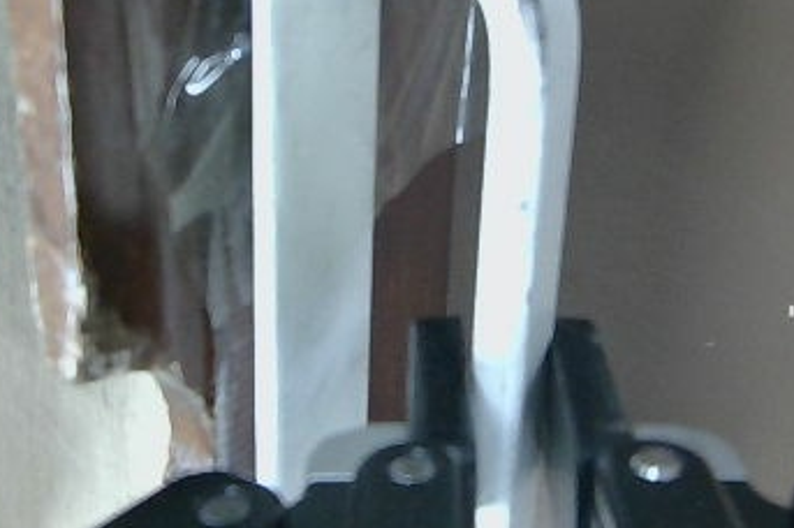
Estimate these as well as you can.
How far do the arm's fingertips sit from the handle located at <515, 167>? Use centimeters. Roughly 4.8 cm.
